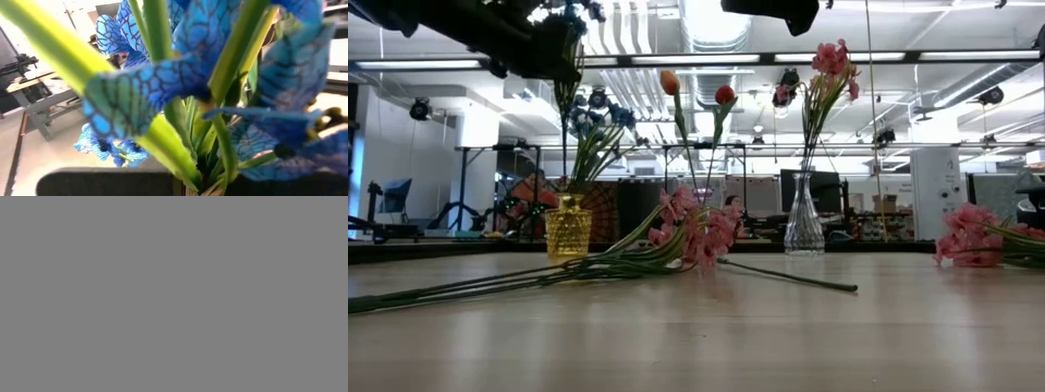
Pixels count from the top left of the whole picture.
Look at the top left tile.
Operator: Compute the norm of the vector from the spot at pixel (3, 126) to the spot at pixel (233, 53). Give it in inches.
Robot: 181.8
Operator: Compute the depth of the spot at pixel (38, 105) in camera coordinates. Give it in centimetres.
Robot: 233.2
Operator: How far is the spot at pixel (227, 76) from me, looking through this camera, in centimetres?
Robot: 6.8
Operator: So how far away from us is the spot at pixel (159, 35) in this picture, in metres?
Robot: 0.066
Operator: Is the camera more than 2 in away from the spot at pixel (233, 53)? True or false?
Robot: True.
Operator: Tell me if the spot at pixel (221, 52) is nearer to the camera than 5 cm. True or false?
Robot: False.
